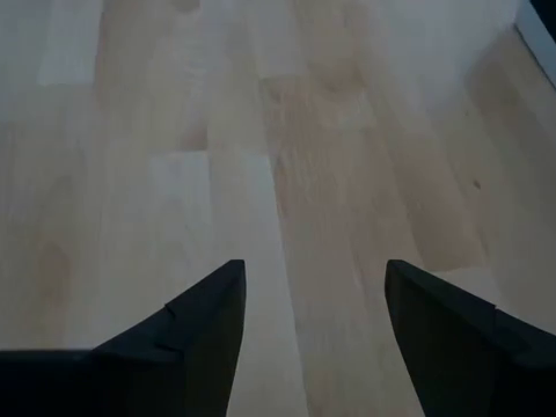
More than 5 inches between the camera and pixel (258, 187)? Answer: Yes
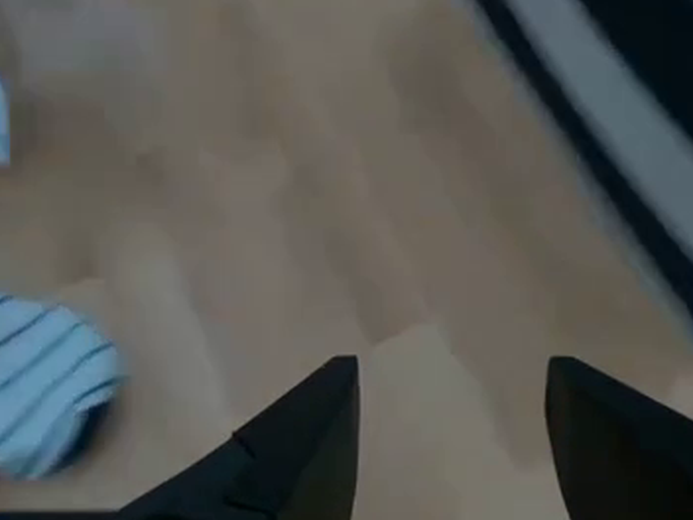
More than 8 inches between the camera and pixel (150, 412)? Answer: Yes
